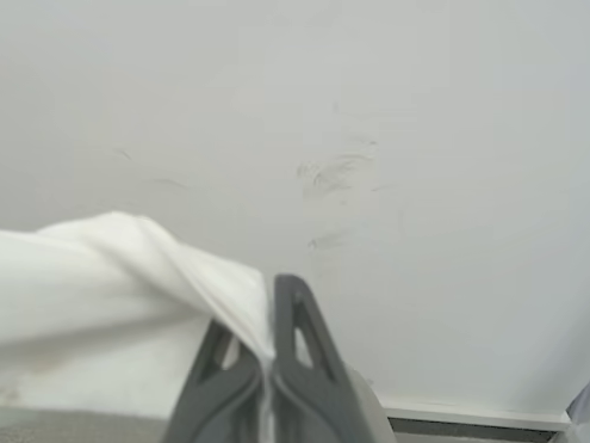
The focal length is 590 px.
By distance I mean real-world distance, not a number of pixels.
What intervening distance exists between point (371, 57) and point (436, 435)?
632 millimetres

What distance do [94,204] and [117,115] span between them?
112 mm

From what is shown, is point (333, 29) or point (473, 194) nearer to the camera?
point (333, 29)

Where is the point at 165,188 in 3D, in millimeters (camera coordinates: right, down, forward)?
(-148, -38, 657)

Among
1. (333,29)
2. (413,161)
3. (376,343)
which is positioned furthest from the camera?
(376,343)

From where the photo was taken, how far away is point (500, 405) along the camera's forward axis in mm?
933

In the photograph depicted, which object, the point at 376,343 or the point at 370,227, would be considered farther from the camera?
the point at 376,343

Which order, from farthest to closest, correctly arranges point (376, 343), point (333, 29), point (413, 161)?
1. point (376, 343)
2. point (413, 161)
3. point (333, 29)

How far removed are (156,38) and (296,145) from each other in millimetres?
182

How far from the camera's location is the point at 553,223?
0.745 m

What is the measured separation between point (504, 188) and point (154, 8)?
0.442m

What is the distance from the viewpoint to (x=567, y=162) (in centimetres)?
69.7

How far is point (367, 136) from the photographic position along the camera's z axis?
2.136 ft

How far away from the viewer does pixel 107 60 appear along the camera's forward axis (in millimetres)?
573

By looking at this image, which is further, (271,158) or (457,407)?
(457,407)

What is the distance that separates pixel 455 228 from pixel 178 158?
349 millimetres

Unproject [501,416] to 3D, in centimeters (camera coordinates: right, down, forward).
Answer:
(33.5, 31.7, 94.4)

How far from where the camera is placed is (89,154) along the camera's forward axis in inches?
24.56

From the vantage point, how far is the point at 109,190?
2.135 ft

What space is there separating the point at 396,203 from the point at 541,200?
179 mm

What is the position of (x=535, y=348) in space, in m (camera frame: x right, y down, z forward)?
(0.355, 0.187, 0.865)

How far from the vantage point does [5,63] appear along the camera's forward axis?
0.562 m

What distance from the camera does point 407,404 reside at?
90.6 cm
